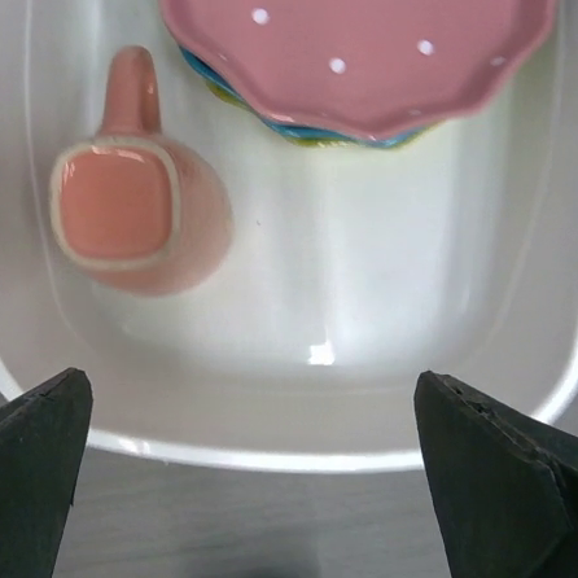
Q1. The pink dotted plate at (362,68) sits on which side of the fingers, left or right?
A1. right

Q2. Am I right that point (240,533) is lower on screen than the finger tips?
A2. yes

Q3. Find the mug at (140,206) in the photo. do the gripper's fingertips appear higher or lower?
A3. lower

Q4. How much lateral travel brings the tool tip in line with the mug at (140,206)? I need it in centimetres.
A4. left by 4.6 centimetres

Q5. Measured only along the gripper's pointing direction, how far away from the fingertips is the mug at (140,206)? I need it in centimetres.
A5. 8.4 centimetres

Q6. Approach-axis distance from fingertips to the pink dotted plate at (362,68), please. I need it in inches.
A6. 6.7 inches

